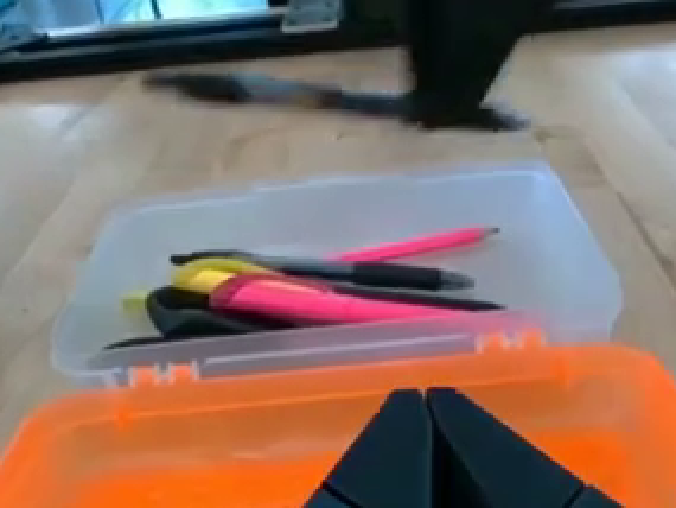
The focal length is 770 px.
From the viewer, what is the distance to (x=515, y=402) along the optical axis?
27.5cm

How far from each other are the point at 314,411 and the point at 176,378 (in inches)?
2.01

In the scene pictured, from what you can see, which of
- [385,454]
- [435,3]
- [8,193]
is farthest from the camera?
[8,193]

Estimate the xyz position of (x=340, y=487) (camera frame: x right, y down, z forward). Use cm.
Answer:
(0.0, 2.3, 7.3)

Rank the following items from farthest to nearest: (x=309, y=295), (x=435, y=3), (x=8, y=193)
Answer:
(x=8, y=193) → (x=309, y=295) → (x=435, y=3)

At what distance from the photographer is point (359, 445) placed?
0.277 feet

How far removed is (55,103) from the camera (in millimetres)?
631

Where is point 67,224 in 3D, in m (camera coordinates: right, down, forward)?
(-0.158, -0.017, 0.450)

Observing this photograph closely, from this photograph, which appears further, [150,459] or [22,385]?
[22,385]

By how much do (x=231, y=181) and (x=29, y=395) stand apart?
0.642ft

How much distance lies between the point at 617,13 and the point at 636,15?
0.016 meters

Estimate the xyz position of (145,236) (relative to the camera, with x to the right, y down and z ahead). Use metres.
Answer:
(-0.093, -0.008, 0.373)

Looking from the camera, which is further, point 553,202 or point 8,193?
point 8,193

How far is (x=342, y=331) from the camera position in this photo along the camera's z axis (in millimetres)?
283

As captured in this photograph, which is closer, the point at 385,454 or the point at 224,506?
the point at 385,454

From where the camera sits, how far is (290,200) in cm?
38.1

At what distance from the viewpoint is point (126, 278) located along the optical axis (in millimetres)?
358

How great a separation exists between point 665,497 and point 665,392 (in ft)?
0.108

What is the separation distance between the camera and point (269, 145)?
51.7 cm

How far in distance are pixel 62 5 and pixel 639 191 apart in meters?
3.508

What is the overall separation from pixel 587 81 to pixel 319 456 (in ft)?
1.272

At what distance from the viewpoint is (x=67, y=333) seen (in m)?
0.320

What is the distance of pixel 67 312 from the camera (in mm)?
327
